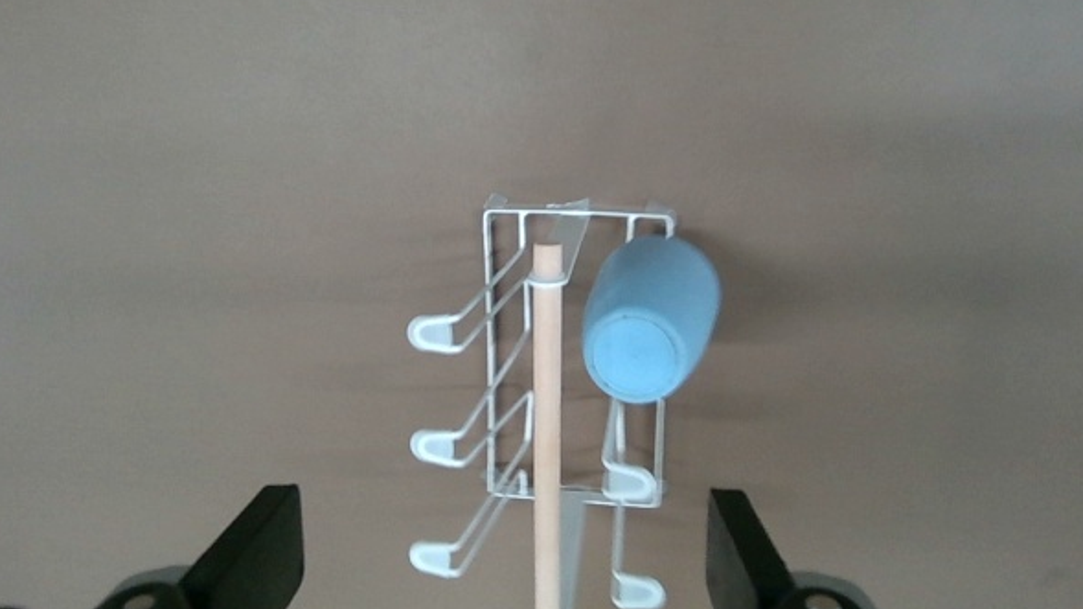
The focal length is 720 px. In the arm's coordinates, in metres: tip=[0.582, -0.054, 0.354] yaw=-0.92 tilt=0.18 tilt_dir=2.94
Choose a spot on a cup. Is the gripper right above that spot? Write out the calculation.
Cup: at (649, 322)
Going straight down, the gripper lands at: (603, 246)
Offset right in the picture ≈ 0.033 m
Offset up in the picture ≈ -0.008 m
Picture right, in the arm's axes = (cos(yaw), sin(yaw)) = (cos(-0.92), sin(-0.92)) = (0.606, -0.796)
Picture up, in the arm's axes = (-sin(yaw), cos(yaw)) = (0.796, 0.606)
Move = offset right · picture right + offset up · picture up = 0.033 · (0.606, -0.796) + (-0.008) · (0.796, 0.606) = (0.014, -0.031) m
Goal = tip + move = (0.582, -0.054) + (0.014, -0.031) = (0.596, -0.085) m
Distance to move = √(0.014² + (-0.031)²) = 0.034 m
Lined up (within 0.02 m)? 0.034 ≥ 0.02, so no
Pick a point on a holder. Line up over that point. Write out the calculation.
Holder: at (547, 422)
Going straight down, the gripper lands at: (603, 246)
Offset right in the picture ≈ -0.018 m
Offset up in the picture ≈ -0.057 m
Picture right, in the arm's axes = (cos(yaw), sin(yaw)) = (cos(-0.92), sin(-0.92)) = (0.606, -0.796)
Picture up, in the arm's axes = (-sin(yaw), cos(yaw)) = (0.796, 0.606)
Move = offset right · picture right + offset up · picture up = -0.018 · (0.606, -0.796) + (-0.057) · (0.796, 0.606) = (-0.056, -0.020) m
Goal = tip + move = (0.582, -0.054) + (-0.056, -0.020) = (0.526, -0.074) m
Distance to move = √((-0.056)² + (-0.020)²) = 0.059 m
Lined up to begin with (within 0.02 m)? 0.059 ≥ 0.02, so no
